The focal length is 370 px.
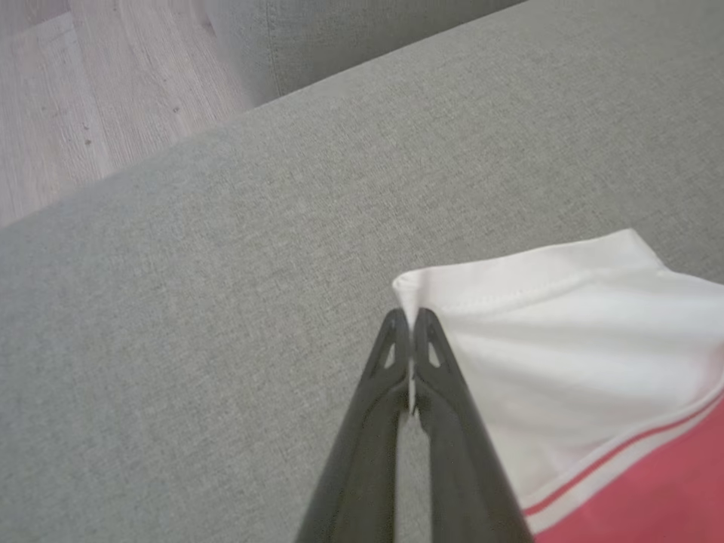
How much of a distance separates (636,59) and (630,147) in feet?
0.228

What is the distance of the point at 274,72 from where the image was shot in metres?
0.390

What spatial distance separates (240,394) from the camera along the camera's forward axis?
0.569 feet

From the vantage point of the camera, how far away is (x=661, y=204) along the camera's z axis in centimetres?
17.1

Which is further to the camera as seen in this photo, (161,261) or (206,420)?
(161,261)

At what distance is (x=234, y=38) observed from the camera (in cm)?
39.1

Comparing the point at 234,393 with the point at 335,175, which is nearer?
the point at 234,393

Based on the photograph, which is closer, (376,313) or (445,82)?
(376,313)

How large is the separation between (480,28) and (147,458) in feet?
1.027

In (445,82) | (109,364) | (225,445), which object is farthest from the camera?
(445,82)

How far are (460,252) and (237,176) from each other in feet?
0.434

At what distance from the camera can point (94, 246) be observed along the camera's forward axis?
21.7 cm

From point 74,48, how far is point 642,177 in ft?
3.244

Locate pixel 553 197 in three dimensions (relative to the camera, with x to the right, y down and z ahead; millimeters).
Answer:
(99, -39, 181)

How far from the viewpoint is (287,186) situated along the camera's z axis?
20.9cm

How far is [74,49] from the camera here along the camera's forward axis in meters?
0.764

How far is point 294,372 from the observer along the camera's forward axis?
0.566 feet

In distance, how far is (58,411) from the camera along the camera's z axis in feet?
0.609

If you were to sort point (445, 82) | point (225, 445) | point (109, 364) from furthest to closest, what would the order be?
point (445, 82)
point (109, 364)
point (225, 445)

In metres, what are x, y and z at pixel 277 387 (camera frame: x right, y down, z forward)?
(-0.038, 0.053, 0.172)

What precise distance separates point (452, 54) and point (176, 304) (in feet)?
0.721

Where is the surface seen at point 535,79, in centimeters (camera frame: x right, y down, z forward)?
(10.3, -11.5, 21.1)

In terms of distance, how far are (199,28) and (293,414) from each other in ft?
2.754
